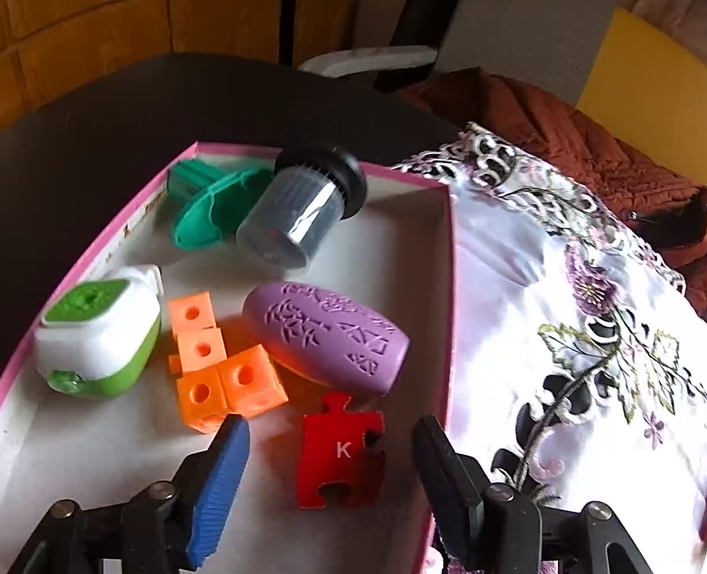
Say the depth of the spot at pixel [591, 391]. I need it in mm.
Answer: 172 millimetres
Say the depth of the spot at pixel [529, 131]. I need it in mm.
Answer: 508 millimetres
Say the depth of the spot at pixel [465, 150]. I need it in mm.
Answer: 321 millimetres
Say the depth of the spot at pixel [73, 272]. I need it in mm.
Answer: 144 millimetres
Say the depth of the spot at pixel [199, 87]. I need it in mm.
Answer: 405 millimetres
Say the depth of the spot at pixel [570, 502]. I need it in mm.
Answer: 128 millimetres
